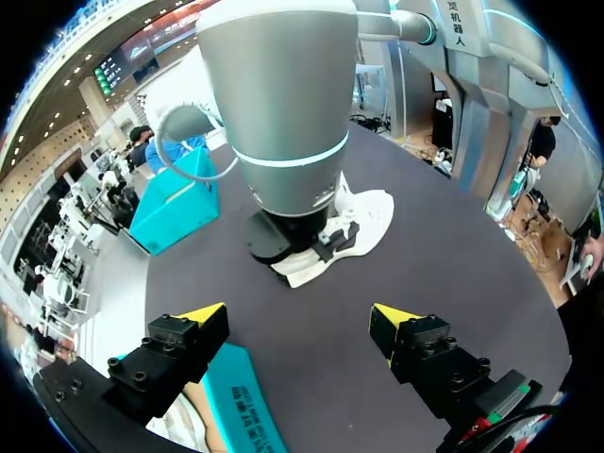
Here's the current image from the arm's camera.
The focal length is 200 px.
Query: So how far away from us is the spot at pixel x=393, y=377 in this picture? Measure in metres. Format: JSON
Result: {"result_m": 0.231}
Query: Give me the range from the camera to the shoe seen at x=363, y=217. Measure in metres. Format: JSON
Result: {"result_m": 0.360}
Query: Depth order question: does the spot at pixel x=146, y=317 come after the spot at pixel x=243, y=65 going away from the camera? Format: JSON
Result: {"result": true}
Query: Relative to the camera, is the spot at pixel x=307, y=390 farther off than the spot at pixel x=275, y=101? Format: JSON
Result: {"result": true}
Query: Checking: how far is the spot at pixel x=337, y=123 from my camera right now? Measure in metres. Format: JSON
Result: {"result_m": 0.112}
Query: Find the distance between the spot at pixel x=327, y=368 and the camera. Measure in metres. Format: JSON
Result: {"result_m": 0.272}
